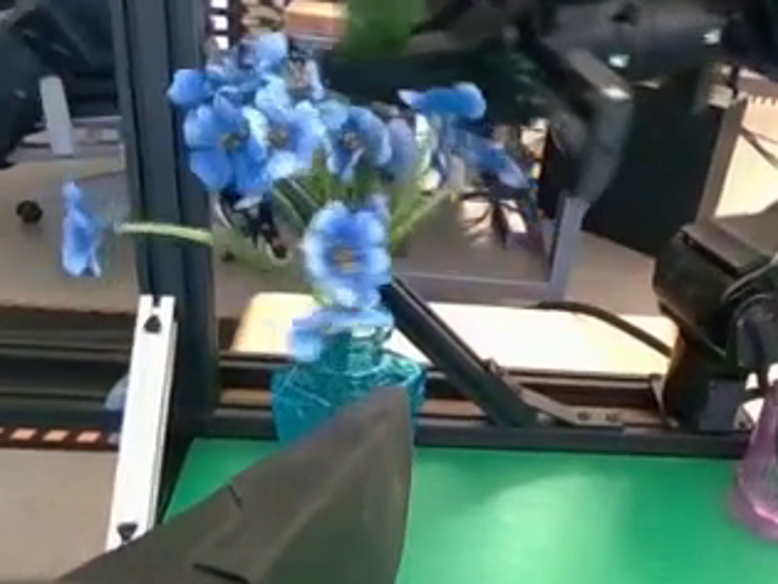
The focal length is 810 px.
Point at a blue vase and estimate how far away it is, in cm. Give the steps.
Location: (330, 382)
Edge pixels: (273, 398), (420, 364)
Span in the image = √((420 - 273)² + (398 - 364)²) = 151 px
Real span ≈ 8.5 cm
Distance from the camera = focal length × real span / span in the image = 810 × 8.5 / 151 = 45.6 cm
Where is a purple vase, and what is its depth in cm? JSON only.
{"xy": [761, 506], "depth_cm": 49.9}
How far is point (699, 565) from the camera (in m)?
0.487
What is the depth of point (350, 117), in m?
0.335
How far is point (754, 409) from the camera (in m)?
0.589
